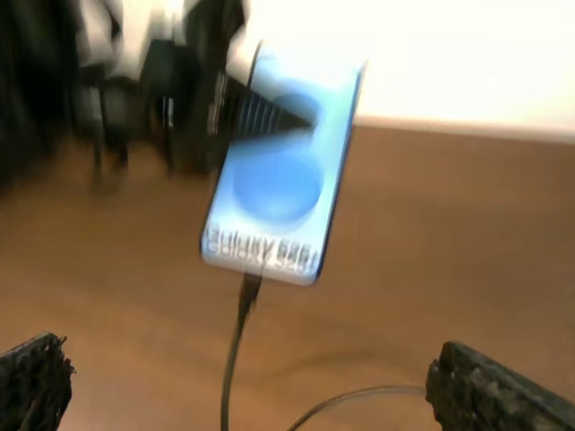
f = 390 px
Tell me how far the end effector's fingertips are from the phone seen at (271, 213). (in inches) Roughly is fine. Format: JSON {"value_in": 5}
